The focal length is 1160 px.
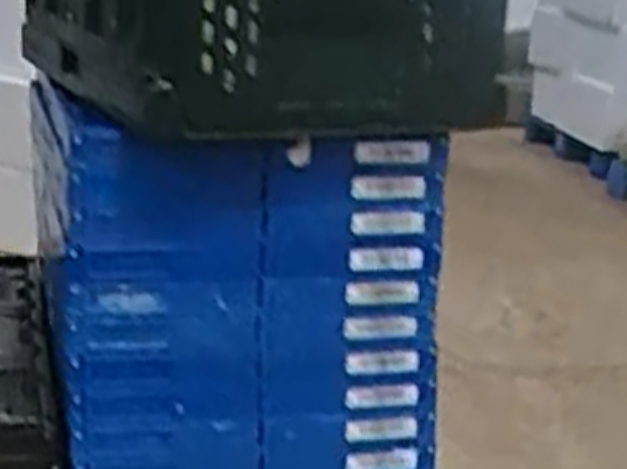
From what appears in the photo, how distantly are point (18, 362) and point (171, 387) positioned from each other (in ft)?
0.830

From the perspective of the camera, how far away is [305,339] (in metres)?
1.228

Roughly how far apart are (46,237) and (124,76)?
26.7 cm

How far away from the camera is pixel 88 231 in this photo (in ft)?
3.712

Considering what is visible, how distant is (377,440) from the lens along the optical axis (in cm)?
126.7

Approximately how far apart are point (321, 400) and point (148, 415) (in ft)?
0.605

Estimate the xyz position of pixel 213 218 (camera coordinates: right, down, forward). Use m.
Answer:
(-0.100, -0.016, 1.162)

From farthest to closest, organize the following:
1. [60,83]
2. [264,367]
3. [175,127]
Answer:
[60,83] → [264,367] → [175,127]

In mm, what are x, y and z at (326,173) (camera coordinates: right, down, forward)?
(13, -62, 1178)

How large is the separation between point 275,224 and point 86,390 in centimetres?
25.3

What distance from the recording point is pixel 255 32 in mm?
1101

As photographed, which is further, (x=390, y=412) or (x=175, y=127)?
(x=390, y=412)

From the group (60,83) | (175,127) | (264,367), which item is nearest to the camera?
(175,127)

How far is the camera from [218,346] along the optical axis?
120.6cm

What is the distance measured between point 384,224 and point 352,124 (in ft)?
0.372

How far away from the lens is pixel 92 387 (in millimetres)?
1167

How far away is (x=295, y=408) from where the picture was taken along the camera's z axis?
1.243 m

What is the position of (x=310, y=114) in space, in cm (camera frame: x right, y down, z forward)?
(-0.3, -11.8, 114.4)

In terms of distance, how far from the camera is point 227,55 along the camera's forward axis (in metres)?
1.094

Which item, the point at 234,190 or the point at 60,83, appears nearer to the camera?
the point at 234,190

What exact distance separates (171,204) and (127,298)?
0.104 meters

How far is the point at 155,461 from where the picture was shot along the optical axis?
120.9 cm

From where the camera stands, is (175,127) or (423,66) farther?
(423,66)
